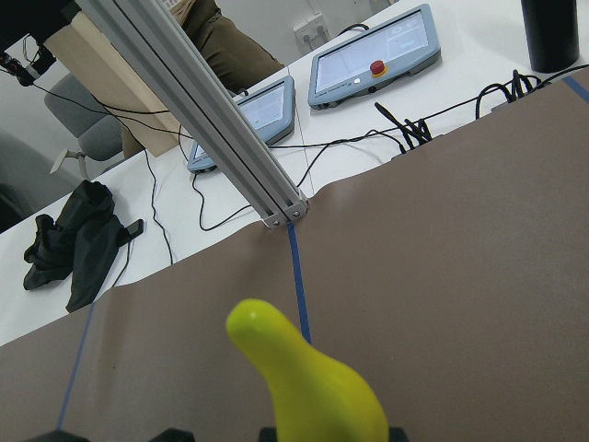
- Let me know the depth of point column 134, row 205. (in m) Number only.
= 1.135
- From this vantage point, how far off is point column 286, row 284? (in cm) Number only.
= 55.1
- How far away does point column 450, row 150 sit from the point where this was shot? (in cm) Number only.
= 55.4
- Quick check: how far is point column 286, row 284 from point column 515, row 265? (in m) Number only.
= 0.267
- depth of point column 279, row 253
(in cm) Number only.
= 59.2
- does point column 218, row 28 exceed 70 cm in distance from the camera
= Yes
